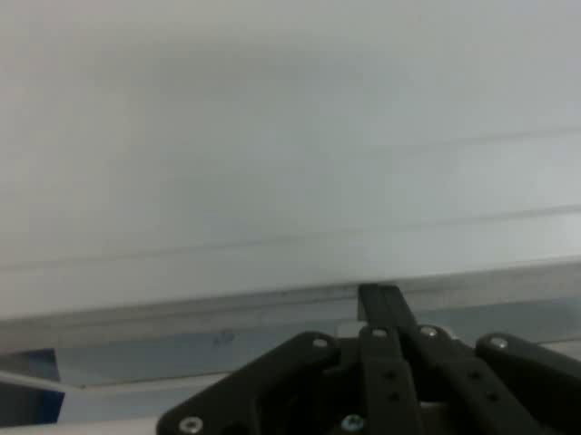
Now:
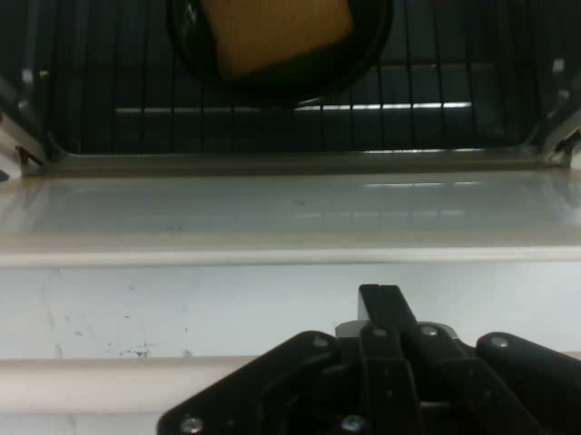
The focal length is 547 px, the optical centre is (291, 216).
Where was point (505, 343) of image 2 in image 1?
on the gripper
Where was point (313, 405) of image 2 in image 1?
moved
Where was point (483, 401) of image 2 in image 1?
on the gripper
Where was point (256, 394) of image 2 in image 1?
on the gripper
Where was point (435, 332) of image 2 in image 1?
on the gripper
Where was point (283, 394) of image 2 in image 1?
on the gripper
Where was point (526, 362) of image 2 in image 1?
on the gripper
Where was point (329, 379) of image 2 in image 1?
moved
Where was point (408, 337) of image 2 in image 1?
on the gripper
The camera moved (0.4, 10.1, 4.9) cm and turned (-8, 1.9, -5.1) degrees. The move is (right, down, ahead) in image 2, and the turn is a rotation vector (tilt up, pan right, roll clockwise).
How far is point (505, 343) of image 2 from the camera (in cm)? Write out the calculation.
Same point in image 1: it moves with the camera, so can't triangulate
Depth ~ 13.2 cm
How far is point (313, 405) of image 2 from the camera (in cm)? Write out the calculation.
Same point in image 1: it moved, so can't triangulate
Depth ~ 12.5 cm
